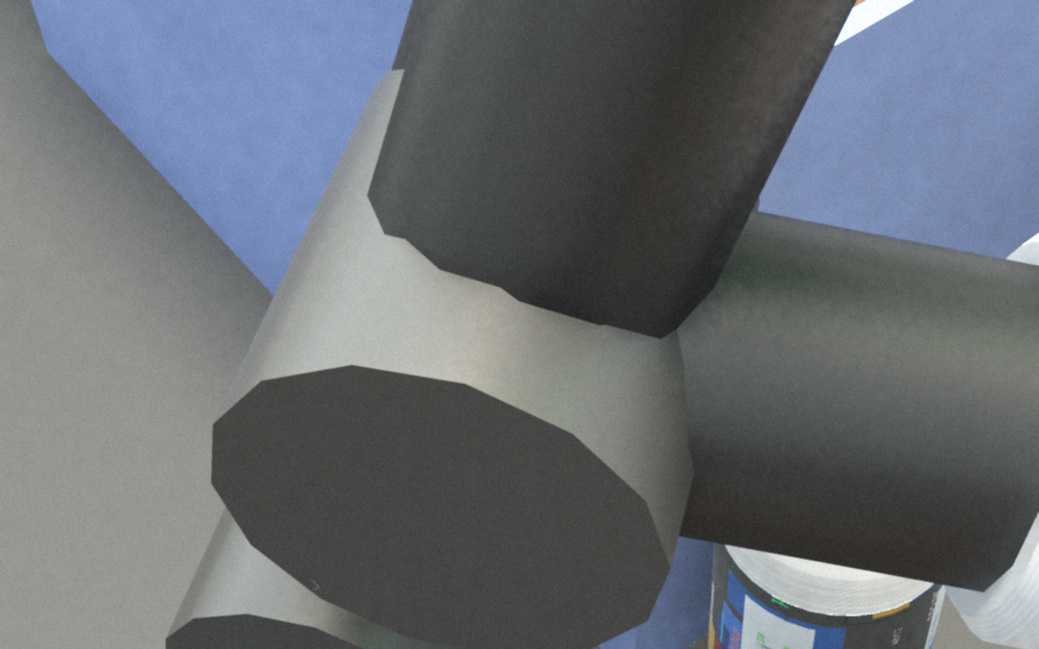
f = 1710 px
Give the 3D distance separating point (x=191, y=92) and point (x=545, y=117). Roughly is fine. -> 436 mm.
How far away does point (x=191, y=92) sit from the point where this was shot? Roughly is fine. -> 599 mm.
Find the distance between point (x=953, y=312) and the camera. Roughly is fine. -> 218 mm.
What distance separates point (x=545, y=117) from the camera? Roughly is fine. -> 183 mm.
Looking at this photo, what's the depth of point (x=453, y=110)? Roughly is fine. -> 191 mm.
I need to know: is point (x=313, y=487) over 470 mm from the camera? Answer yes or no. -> No.
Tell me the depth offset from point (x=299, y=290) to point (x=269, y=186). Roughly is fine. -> 369 mm.
